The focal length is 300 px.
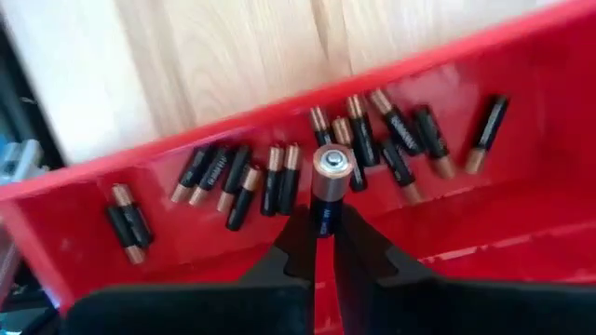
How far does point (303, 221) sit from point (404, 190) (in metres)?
0.101

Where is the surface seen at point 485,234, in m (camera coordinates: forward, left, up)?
(0.150, -0.094, -0.033)

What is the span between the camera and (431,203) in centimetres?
17.6

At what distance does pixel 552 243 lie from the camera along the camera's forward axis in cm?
13.7

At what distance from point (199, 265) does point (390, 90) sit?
15.8 cm

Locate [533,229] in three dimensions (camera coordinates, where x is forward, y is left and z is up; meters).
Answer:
(0.145, -0.113, -0.030)

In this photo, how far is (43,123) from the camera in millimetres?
184

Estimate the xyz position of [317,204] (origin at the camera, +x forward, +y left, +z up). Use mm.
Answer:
(92, -6, -11)

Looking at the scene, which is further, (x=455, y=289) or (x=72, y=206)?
(x=72, y=206)

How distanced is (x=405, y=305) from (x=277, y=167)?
12.6 cm

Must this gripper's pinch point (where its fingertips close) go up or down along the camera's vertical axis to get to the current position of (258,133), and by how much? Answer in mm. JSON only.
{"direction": "up", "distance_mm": 38}

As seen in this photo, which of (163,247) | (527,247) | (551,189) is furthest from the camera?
(163,247)

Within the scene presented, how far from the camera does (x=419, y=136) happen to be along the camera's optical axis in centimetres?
16.4

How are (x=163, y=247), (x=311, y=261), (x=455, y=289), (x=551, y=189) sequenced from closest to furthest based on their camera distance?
1. (x=455, y=289)
2. (x=311, y=261)
3. (x=551, y=189)
4. (x=163, y=247)

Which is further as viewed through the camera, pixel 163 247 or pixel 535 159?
pixel 163 247

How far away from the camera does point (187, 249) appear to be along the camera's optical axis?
0.648ft

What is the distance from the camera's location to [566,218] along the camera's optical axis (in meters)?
0.143

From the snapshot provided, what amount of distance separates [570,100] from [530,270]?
83 millimetres

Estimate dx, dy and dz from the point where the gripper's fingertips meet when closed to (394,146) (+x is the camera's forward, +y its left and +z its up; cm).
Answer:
(5.6, -4.2, 3.0)

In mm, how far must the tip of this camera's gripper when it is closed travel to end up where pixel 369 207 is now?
78

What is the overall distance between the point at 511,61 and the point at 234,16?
145 millimetres

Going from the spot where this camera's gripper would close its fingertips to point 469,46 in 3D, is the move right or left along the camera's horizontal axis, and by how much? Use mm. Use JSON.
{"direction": "right", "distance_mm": 47}

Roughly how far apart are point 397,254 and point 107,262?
179 mm

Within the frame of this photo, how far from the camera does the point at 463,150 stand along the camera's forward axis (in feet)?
0.553

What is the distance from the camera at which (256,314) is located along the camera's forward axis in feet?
0.118

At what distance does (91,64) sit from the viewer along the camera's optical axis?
0.171 metres
